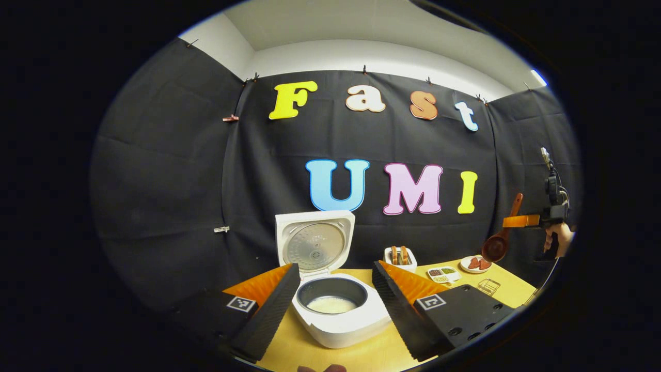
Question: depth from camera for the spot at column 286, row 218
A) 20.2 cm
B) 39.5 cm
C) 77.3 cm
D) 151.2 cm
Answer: B) 39.5 cm

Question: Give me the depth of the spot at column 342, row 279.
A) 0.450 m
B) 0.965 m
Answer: A) 0.450 m

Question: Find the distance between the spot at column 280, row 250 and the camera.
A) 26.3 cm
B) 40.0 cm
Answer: B) 40.0 cm

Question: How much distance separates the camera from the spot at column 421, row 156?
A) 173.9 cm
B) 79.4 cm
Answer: B) 79.4 cm

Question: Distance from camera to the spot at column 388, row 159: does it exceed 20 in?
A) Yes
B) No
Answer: A) Yes

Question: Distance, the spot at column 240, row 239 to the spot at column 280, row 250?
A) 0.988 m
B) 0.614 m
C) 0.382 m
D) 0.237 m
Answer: B) 0.614 m

